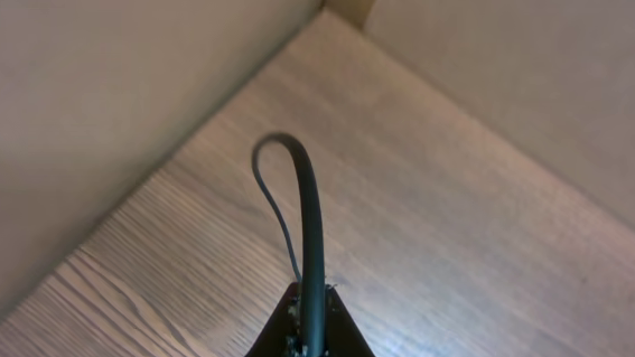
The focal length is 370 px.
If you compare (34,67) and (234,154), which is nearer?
(34,67)

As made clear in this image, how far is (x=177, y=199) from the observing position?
35.0 centimetres

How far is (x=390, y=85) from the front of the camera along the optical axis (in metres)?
0.438

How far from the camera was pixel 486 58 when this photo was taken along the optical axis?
1.247 ft

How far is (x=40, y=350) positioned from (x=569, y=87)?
523 mm

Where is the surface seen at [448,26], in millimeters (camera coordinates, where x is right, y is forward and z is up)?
(138, 379, 160)

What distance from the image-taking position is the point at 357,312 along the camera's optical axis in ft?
1.127

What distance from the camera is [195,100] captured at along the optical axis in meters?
0.366

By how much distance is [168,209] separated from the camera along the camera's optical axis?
0.345 metres

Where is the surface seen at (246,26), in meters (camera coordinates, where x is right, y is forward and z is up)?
(-0.070, 0.357, 0.151)

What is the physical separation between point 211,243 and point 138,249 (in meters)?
0.064

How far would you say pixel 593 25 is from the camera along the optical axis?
0.299 metres

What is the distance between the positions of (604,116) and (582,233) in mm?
141

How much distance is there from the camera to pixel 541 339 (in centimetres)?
36.5

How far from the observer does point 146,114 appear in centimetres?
30.7

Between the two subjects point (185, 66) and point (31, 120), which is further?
point (185, 66)

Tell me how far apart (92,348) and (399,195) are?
31.3 cm

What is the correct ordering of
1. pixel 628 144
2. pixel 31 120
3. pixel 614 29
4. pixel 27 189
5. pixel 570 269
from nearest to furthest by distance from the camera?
pixel 31 120 < pixel 27 189 < pixel 614 29 < pixel 628 144 < pixel 570 269

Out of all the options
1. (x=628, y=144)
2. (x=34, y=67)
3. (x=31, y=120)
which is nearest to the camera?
(x=34, y=67)

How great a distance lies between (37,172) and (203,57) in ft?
0.524

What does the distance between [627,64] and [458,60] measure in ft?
0.486

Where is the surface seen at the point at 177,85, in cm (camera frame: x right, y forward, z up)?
(-12.5, 32.2, 8.3)
